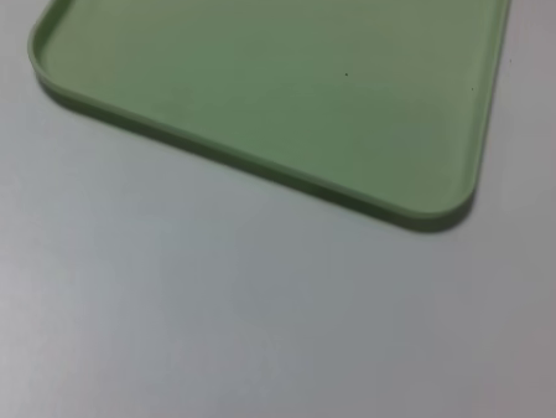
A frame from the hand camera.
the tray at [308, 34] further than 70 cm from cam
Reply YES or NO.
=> NO
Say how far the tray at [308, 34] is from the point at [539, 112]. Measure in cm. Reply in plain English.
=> In the real scene, the tray at [308, 34] and the point at [539, 112] are separated by 14.4 cm, point to point.
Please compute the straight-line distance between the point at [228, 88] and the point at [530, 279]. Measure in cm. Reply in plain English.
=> The distance separating the point at [228, 88] and the point at [530, 279] is roughly 19.2 cm.
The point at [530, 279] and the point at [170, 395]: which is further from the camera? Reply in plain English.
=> Given the point at [530, 279] and the point at [170, 395], the farther one from the lens is the point at [530, 279].
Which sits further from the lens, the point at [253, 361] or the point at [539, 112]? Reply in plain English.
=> Comparing the point at [253, 361] and the point at [539, 112], the more distant object is the point at [539, 112].
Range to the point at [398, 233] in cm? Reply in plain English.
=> Looking through the camera, the point at [398, 233] is about 40.4 cm away.
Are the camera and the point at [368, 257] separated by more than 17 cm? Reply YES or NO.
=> YES
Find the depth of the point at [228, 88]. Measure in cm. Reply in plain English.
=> The camera sees the point at [228, 88] at a depth of 42.7 cm.
